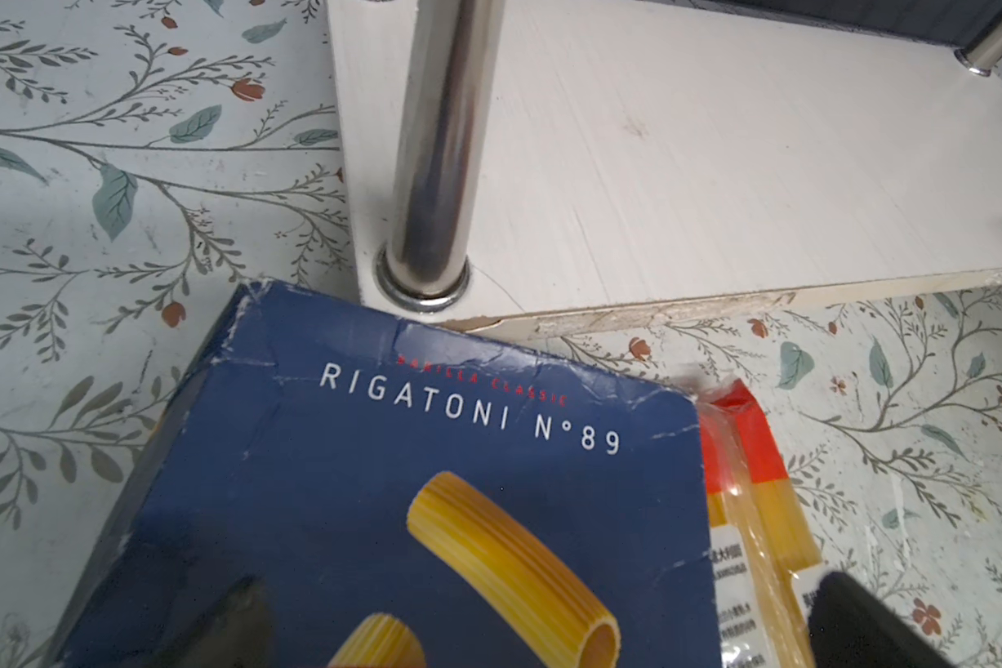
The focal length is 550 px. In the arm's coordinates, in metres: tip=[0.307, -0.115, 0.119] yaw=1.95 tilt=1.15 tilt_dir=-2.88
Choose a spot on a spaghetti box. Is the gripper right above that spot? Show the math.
Spaghetti box: at (396, 578)
Going straight down, the gripper lands at: (489, 647)
Gap right in the picture ~ -0.023 m
Gap up in the picture ~ 0.013 m
Picture right, in the arm's axes = (cos(yaw), sin(yaw)) = (cos(1.95), sin(1.95)) = (-0.370, 0.929)
Picture up, in the arm's axes = (-sin(yaw), cos(yaw)) = (-0.929, -0.370)
Move = gap right * picture right + gap up * picture up = -0.023 * (-0.370, 0.929) + 0.013 * (-0.929, -0.370) = (-0.004, -0.026) m
Target = tip + move = (0.307, -0.115) + (-0.004, -0.026) = (0.303, -0.141) m
Length of the move = sqrt((-0.004)**2 + (-0.026)**2) = 0.026 m
Lined up (within 0.02 m)? 0.026 >= 0.02, so no
